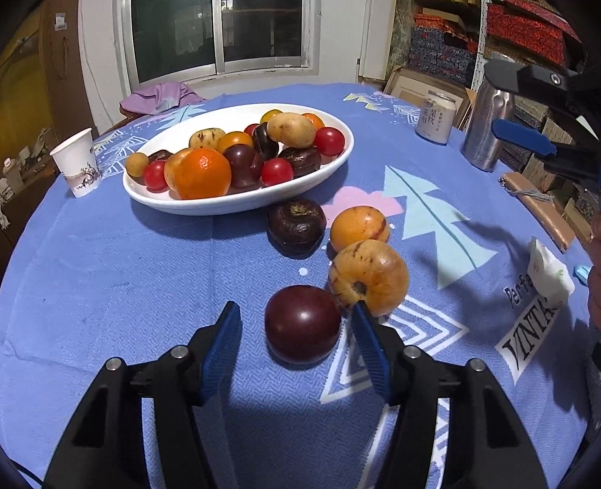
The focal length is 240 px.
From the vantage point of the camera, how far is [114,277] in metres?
0.14

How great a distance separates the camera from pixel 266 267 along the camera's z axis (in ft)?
0.52

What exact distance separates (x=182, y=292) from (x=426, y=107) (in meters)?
0.44

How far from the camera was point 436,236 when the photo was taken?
0.18 metres

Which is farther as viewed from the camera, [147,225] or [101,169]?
[101,169]

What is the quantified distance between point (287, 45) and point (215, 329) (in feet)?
5.37

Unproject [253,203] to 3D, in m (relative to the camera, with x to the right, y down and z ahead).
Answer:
(-0.033, -0.029, 0.161)

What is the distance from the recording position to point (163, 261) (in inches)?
6.21

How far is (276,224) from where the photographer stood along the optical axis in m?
0.16

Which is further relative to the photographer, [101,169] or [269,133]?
[101,169]

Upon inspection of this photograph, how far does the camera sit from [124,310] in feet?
0.41

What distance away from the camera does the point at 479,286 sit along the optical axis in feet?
0.48

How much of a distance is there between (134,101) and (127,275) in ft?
3.58

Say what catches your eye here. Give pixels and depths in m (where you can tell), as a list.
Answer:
- orange spotted fruit [359,228]: 0.136 m
- white paper scrap [548,273]
- tan spotted fruit [370,277]: 0.106 m
- brown wrapped packet [540,210]
- paper cup [76,164]
- dark red plum [302,324]: 0.095 m

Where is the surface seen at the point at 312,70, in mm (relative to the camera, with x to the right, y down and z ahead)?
(82, -1081, 1181)

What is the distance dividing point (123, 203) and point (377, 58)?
1.70 metres

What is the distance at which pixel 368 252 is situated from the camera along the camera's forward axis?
11.1cm

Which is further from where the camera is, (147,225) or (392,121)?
(392,121)
